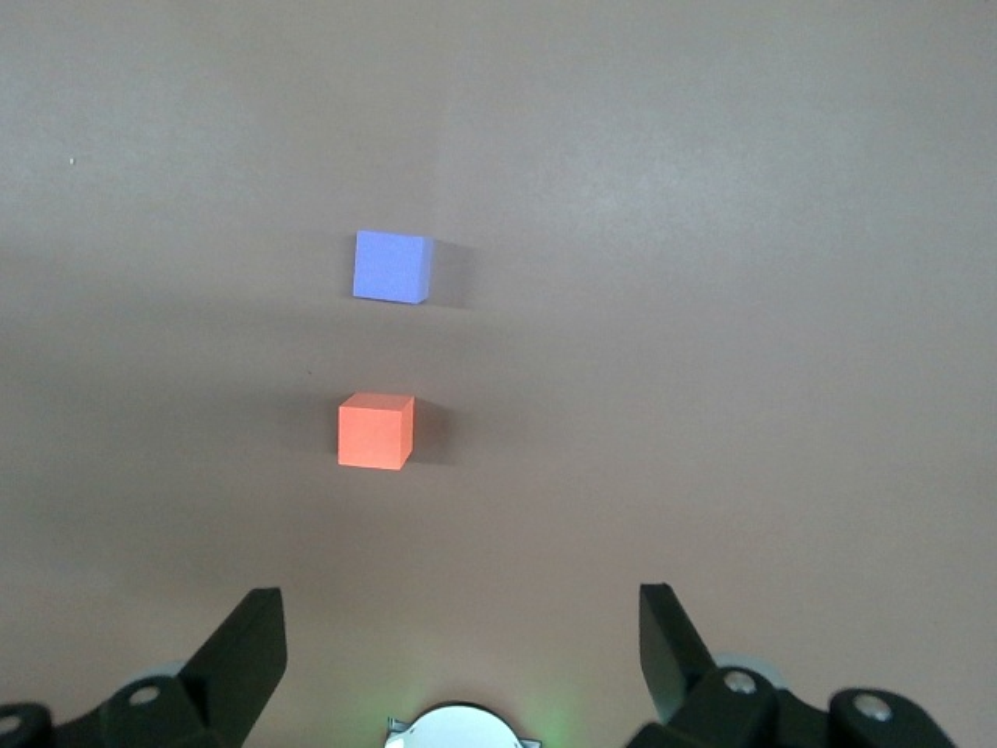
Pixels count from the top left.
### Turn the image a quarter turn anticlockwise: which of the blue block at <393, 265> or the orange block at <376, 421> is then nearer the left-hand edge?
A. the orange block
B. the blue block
B

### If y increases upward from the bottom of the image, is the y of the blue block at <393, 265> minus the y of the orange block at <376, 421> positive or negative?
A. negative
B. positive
B

